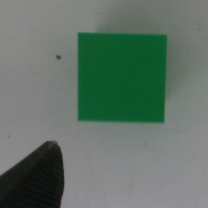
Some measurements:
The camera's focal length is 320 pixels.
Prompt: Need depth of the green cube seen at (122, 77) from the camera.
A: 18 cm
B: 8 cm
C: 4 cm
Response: A

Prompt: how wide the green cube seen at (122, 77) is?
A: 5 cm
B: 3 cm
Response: A

